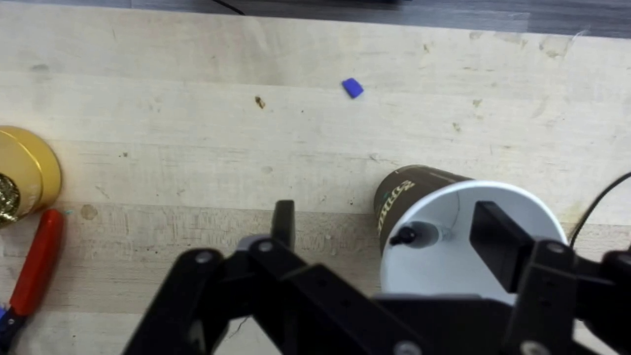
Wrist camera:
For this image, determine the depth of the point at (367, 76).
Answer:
Around 25.3 cm
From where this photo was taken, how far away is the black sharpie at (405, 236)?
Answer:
Around 17.4 cm
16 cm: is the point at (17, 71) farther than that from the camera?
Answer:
Yes
